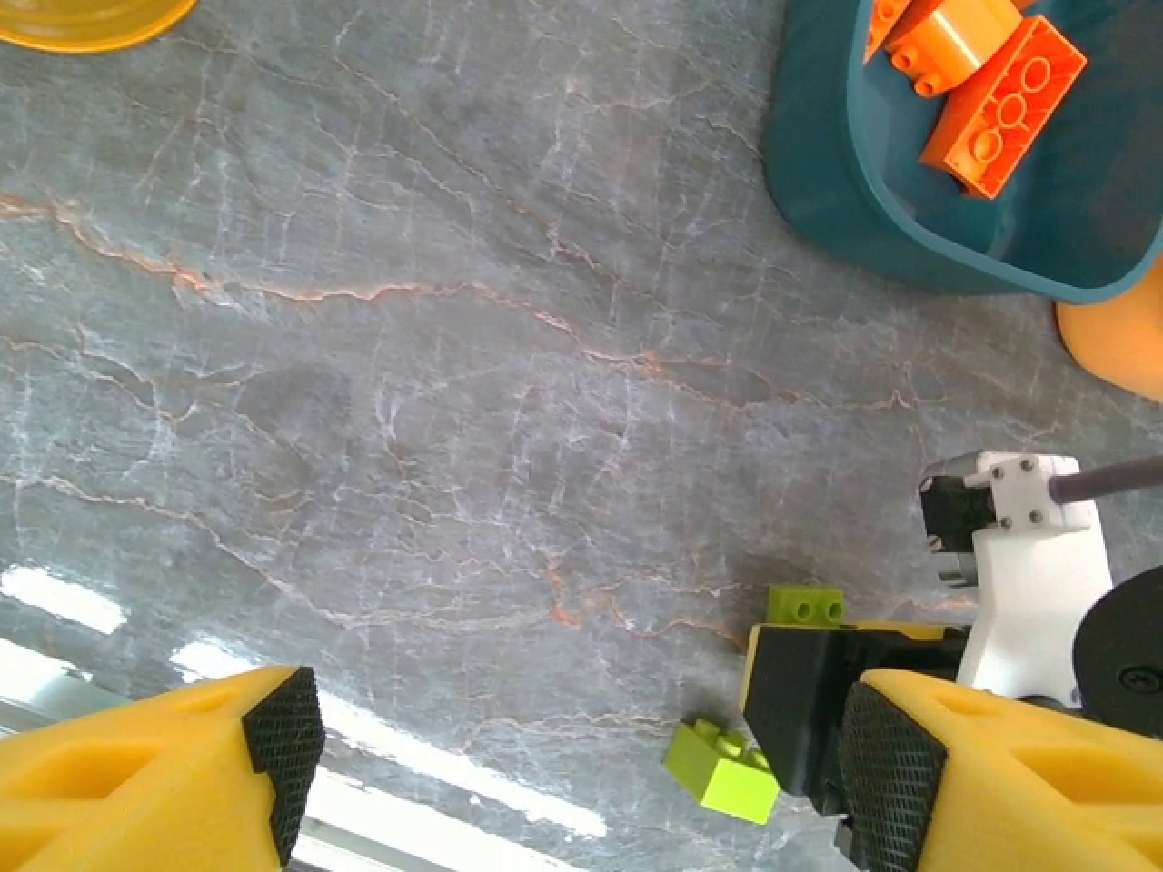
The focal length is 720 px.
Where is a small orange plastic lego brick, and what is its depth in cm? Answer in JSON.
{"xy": [994, 117], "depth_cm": 29.7}
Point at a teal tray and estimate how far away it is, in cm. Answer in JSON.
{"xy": [1073, 231], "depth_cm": 30.7}
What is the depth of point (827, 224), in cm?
26.6
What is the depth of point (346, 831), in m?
0.24
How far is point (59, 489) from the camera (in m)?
0.21
